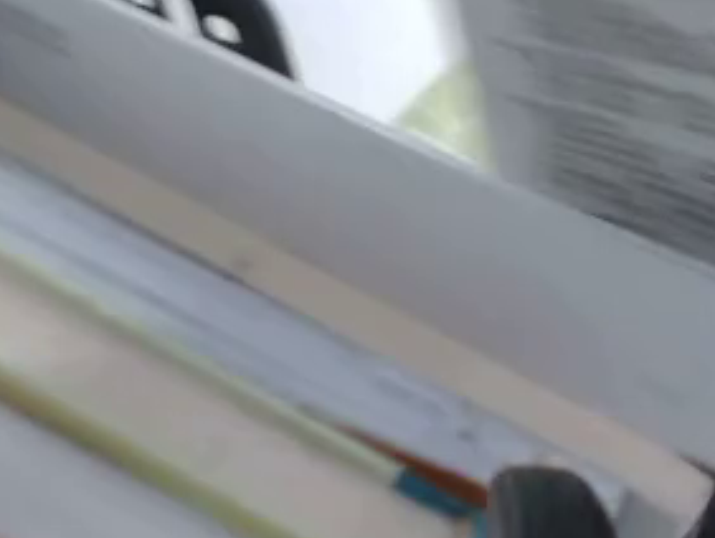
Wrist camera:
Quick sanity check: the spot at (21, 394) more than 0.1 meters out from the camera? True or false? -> true
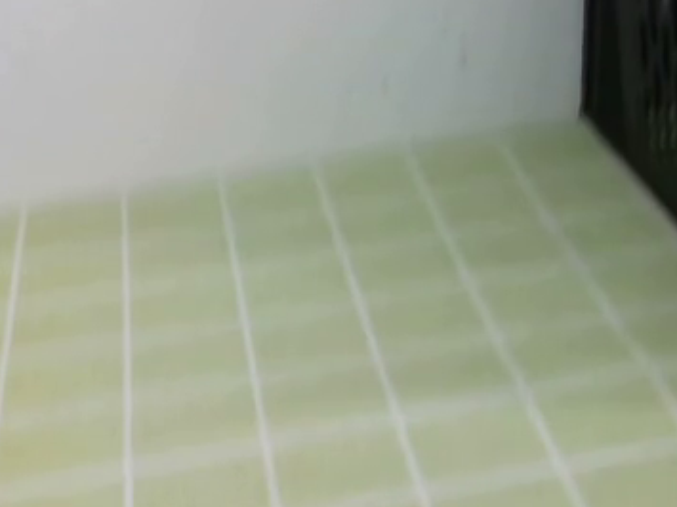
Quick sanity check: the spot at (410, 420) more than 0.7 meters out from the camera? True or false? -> false
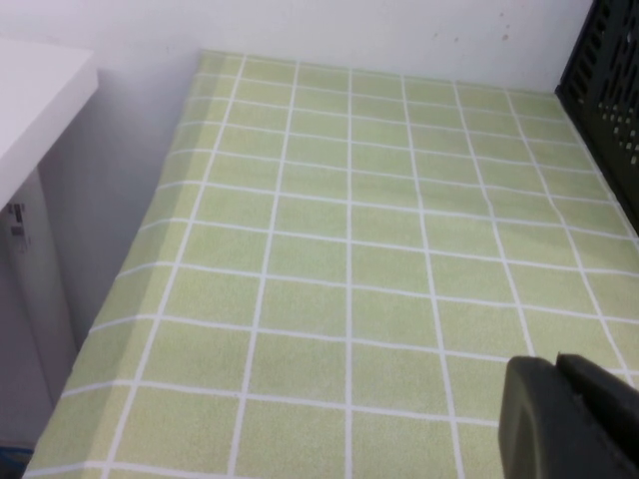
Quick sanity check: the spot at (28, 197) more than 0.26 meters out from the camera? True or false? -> true
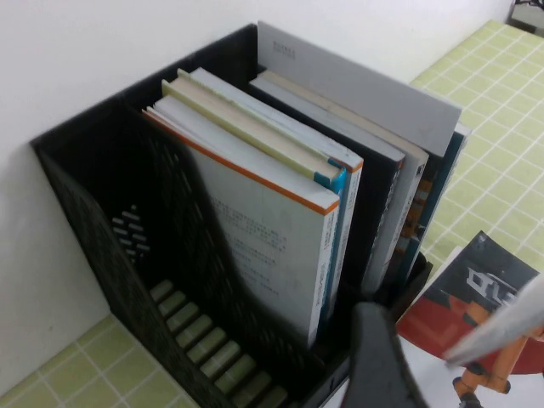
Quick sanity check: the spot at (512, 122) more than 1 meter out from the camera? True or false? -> false
